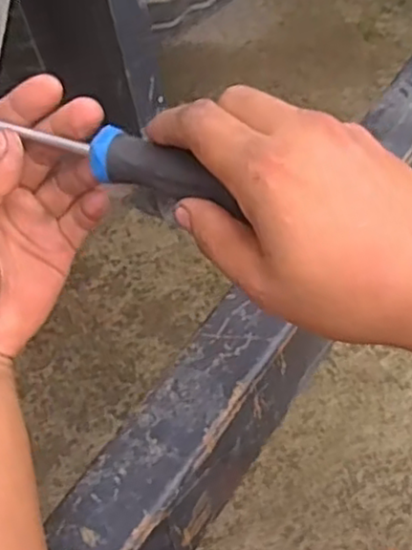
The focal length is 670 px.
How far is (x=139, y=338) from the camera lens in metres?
1.086

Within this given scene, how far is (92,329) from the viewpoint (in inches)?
43.81

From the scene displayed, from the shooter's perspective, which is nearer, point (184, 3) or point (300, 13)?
point (184, 3)

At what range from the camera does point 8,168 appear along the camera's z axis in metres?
0.356

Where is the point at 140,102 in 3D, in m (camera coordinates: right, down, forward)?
(-0.053, -0.137, 0.579)

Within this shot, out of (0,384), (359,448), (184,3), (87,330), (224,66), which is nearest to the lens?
(0,384)

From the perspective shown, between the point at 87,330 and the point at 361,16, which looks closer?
the point at 87,330

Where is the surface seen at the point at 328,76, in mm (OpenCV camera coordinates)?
(251, -395, 1421)

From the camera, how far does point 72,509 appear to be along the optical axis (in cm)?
40.8

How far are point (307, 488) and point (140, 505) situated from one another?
21.76 inches

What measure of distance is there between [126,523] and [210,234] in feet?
0.666

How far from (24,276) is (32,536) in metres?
0.147

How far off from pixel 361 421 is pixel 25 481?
0.687 metres

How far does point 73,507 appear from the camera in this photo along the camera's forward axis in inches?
16.09

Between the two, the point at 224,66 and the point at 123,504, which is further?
the point at 224,66

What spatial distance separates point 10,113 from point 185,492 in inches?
9.57

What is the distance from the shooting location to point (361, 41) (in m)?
1.477

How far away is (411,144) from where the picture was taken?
0.564 meters

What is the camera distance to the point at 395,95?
1.974 ft

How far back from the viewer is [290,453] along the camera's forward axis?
0.936 metres

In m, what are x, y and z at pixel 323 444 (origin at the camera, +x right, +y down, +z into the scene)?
(0.172, 0.248, 0.939)

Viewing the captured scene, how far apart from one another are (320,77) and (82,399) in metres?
0.825

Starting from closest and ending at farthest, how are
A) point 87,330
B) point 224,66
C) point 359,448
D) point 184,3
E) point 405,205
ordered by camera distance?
1. point 405,205
2. point 184,3
3. point 359,448
4. point 87,330
5. point 224,66
